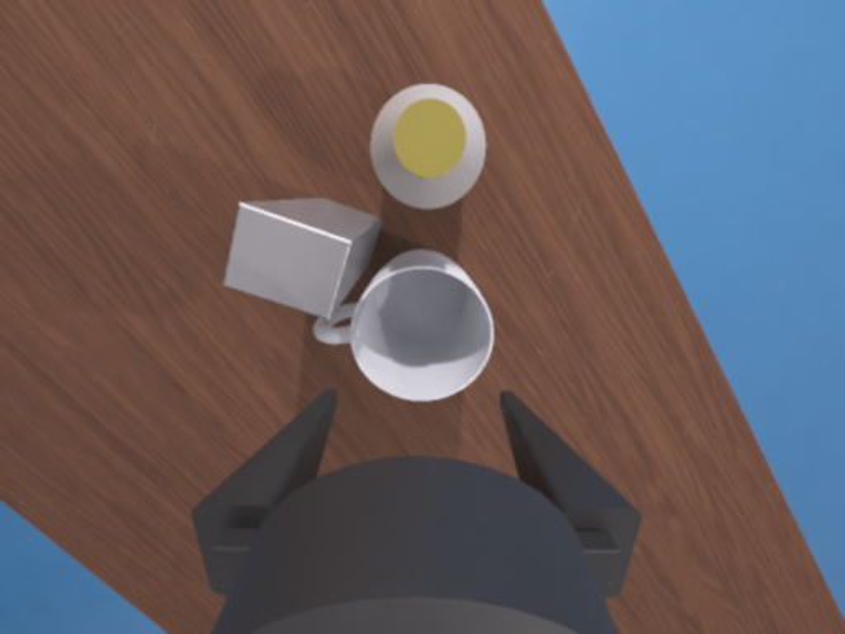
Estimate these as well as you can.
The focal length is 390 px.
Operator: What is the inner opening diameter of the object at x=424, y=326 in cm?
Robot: 7.9
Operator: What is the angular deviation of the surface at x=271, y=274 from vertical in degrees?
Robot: 90
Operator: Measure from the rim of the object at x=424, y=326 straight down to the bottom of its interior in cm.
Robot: 8.9
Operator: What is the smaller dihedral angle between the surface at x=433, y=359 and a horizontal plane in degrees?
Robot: 87
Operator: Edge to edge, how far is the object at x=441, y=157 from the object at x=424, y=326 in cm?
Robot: 3.0
